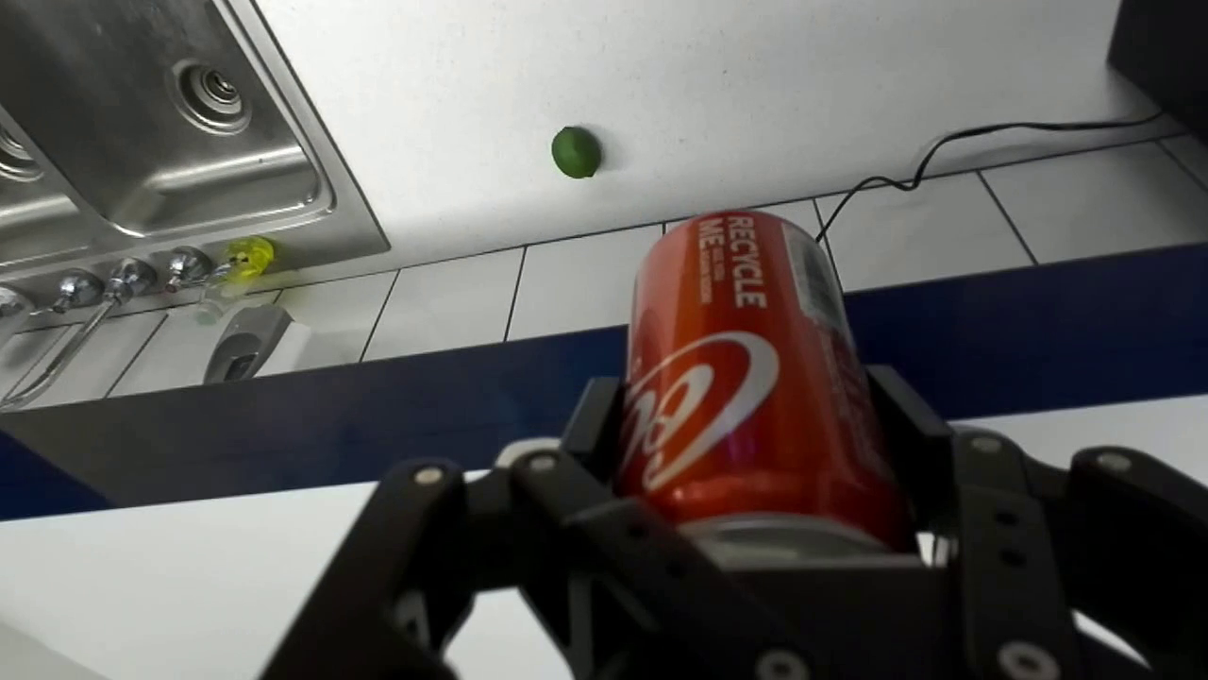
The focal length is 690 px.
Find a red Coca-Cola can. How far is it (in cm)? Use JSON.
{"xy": [752, 459], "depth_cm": 12.1}
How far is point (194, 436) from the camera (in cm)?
32.6
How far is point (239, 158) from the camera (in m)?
1.05
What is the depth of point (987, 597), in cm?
7.9
